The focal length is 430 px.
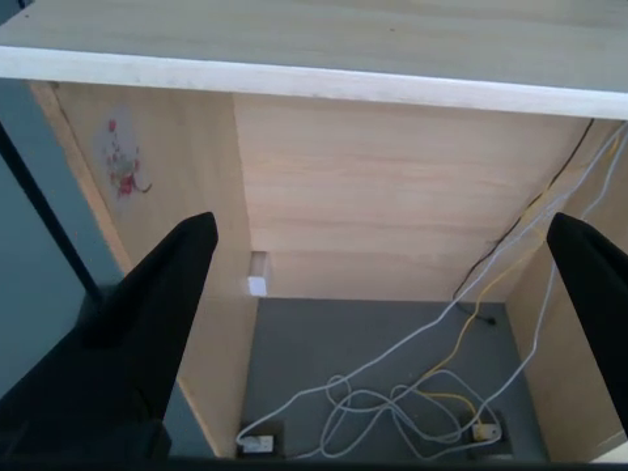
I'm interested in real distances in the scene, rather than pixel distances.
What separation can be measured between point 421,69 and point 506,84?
1.87 inches

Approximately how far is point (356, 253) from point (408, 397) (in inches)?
16.17

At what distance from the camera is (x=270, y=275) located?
1.23 metres

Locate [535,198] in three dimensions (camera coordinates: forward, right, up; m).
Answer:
(1.019, 0.535, 0.088)

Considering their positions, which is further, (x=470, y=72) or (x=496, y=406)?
(x=496, y=406)

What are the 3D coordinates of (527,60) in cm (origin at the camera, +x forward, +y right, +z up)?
(27.0, 13.6, 11.1)

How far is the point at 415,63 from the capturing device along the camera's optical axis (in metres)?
0.25

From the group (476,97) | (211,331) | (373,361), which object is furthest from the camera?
(373,361)

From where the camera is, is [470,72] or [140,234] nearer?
[470,72]

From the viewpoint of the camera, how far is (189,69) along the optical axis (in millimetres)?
244

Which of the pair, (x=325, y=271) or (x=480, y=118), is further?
(x=325, y=271)

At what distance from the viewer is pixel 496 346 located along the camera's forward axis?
4.097 ft

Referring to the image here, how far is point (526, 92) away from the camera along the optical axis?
0.780 feet

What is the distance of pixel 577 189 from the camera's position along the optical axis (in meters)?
0.97

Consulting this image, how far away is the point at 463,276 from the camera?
125.1cm

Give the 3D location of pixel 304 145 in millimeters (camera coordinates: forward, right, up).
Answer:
(937, -17, 186)

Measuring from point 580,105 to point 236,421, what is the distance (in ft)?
3.37

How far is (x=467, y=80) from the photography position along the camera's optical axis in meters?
0.24

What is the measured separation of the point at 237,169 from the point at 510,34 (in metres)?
0.69

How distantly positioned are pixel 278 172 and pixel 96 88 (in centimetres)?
65.3

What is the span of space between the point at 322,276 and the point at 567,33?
100.1 centimetres

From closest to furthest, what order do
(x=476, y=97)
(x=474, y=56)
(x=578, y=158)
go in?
(x=476, y=97), (x=474, y=56), (x=578, y=158)

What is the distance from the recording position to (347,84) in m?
0.24
